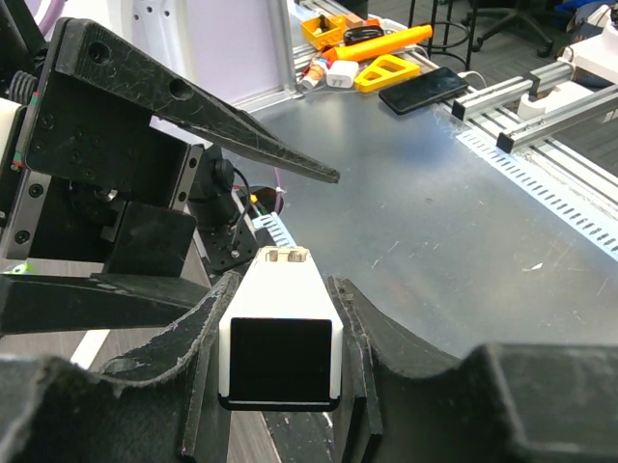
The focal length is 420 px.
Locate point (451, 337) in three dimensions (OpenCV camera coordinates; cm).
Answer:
(16.2, 12.1, 47.9)

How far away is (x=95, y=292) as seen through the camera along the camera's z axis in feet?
0.551

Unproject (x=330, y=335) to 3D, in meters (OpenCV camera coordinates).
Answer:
(0.005, 0.025, 0.099)

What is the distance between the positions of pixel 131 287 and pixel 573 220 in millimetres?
592

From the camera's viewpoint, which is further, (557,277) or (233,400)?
(557,277)

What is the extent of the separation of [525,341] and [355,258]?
22.1 cm

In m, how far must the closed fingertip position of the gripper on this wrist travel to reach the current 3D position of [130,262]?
0.098

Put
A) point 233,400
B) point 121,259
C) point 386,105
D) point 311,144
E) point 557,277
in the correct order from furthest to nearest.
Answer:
point 386,105 > point 311,144 > point 557,277 > point 121,259 > point 233,400

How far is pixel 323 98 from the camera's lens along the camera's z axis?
844 millimetres

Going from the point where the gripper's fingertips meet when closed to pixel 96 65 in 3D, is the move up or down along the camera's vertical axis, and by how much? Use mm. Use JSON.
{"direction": "up", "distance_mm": 80}

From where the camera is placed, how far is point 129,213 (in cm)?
19.8

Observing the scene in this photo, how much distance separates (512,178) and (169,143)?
0.573m

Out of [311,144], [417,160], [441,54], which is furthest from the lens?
[441,54]

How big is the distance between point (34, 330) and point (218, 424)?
100 mm

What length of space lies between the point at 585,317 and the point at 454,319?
145mm

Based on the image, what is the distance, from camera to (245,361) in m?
0.098

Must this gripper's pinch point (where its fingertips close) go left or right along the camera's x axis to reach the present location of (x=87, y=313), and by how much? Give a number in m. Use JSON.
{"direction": "left", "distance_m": 0.083}

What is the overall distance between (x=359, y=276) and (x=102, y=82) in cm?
43.6

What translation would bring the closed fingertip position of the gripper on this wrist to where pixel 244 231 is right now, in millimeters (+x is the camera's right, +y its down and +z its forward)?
(-86, -18, 456)

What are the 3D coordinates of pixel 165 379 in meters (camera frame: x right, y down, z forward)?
(-0.021, 0.021, 0.059)

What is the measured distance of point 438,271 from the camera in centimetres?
54.1

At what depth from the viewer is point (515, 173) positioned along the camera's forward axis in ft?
2.127

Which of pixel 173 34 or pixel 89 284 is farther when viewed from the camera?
pixel 173 34

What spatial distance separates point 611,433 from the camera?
0.102 ft

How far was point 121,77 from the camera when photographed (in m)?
0.156

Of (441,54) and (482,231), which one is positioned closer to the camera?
(482,231)

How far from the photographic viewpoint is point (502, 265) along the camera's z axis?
1.764 ft
